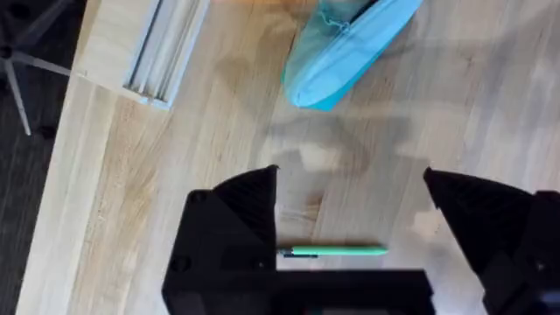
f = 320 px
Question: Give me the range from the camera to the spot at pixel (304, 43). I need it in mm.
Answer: The depth is 338 millimetres.

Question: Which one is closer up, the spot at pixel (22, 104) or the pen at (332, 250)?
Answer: It's the pen at (332, 250).

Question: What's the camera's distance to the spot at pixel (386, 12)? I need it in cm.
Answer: Estimated at 32.1 centimetres.

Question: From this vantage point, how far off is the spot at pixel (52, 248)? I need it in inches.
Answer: Approximately 19.1 inches.

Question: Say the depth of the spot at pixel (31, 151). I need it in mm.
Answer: It's 1500 millimetres away.

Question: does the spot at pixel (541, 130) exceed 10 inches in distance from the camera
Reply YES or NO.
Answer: YES.

